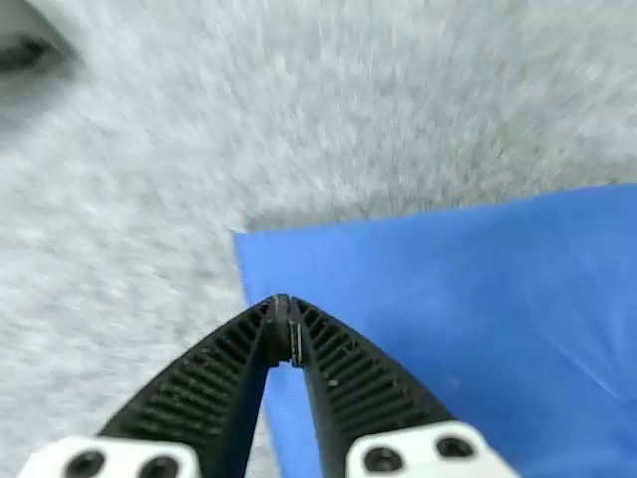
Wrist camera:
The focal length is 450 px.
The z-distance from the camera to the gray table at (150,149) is 20cm.
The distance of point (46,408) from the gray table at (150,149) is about 13cm.
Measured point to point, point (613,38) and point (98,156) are 23cm apart.
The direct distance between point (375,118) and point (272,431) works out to 15cm.
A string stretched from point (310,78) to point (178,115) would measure 6cm.
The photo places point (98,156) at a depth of 20cm.
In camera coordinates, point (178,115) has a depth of 20cm.
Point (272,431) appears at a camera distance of 20cm.
